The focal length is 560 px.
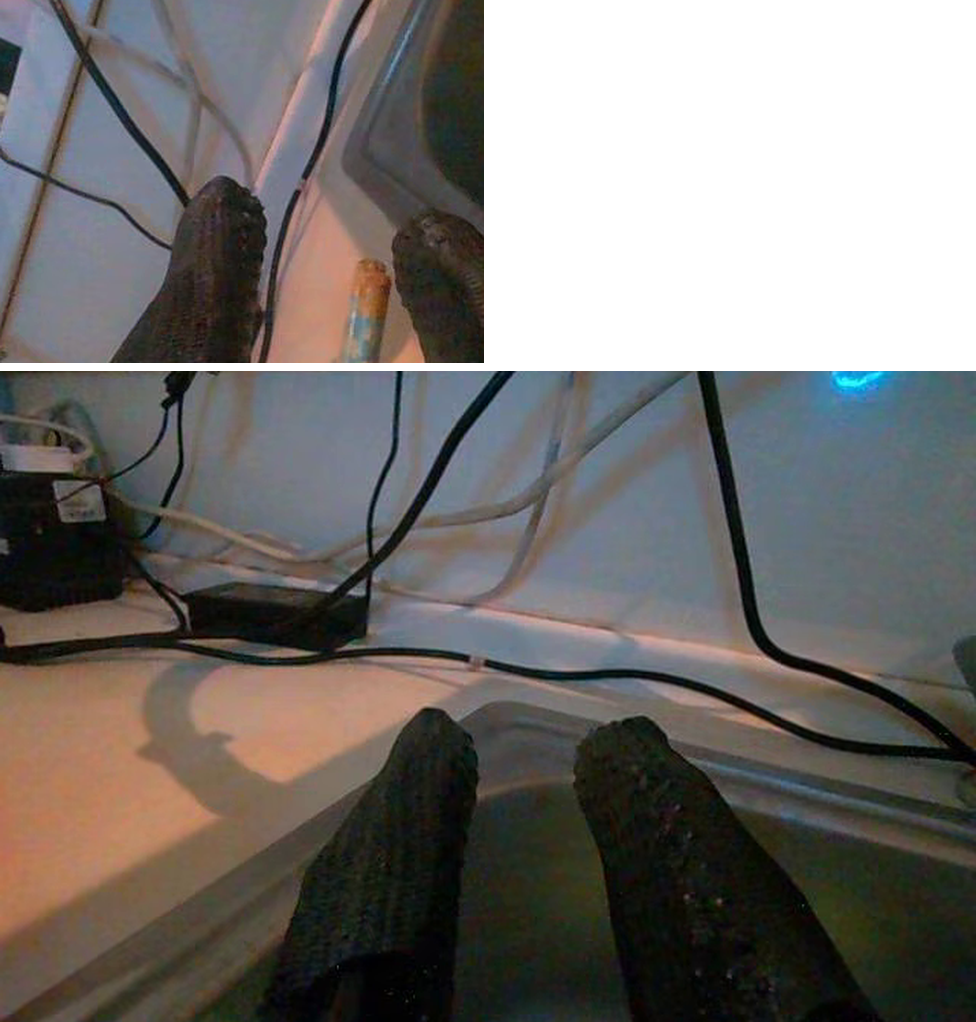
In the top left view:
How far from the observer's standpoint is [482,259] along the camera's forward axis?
0.252 feet

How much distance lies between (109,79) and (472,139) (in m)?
0.253

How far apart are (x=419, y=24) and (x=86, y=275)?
322 millimetres

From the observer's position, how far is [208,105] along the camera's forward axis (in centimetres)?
43.5

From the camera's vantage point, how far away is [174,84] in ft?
1.385

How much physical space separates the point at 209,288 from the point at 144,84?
0.360 metres

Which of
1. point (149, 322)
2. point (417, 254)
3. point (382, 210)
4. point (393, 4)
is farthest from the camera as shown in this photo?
point (393, 4)

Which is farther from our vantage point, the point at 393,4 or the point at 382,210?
the point at 393,4

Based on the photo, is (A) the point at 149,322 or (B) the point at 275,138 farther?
(B) the point at 275,138

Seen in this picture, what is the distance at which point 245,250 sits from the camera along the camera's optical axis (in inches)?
3.41

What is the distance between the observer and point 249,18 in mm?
423

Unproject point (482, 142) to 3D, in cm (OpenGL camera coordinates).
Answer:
(14.0, 2.2, -31.7)

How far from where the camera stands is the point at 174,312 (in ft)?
0.228

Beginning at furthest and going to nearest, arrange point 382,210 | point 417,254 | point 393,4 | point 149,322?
1. point 393,4
2. point 382,210
3. point 417,254
4. point 149,322

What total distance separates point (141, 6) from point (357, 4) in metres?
0.160

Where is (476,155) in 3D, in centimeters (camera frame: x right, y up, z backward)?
(13.3, 1.5, -30.8)

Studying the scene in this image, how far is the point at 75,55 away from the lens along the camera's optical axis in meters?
0.407

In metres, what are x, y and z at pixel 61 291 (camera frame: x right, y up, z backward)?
(-0.150, -0.093, -0.472)

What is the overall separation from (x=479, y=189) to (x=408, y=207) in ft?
0.133

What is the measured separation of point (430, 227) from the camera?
0.091m

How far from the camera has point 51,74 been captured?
16.13 inches

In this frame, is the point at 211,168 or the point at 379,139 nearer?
the point at 379,139
